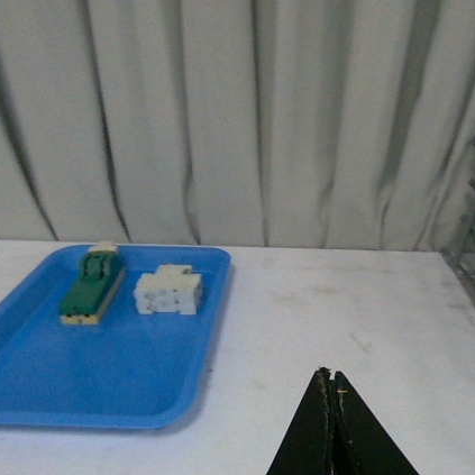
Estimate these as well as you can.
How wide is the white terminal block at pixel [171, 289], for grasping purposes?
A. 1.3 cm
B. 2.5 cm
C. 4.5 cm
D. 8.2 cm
D. 8.2 cm
